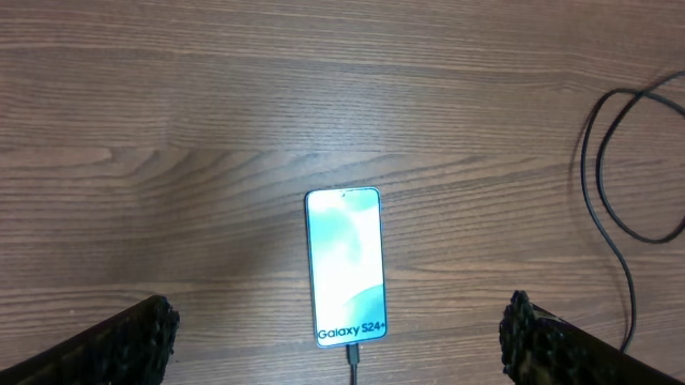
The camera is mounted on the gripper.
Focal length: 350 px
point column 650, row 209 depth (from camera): 17.5 inches.
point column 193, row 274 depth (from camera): 12.9 inches.
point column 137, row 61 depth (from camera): 12.2 inches.
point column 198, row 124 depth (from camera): 12.7 inches.
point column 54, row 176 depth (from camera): 11.8 inches.
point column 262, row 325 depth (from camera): 13.5 inches.
